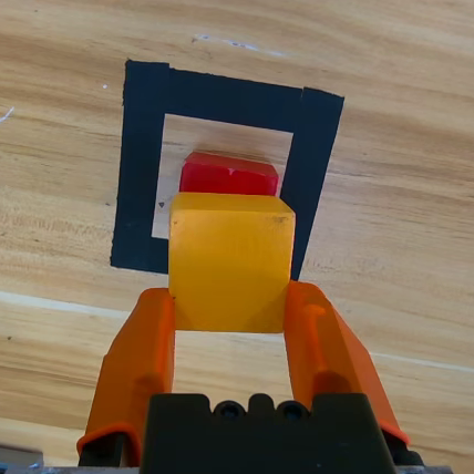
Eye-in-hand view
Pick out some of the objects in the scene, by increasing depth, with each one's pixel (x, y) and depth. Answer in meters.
1. red block: [202, 172], 0.182 m
2. black tape square: [152, 91], 0.204 m

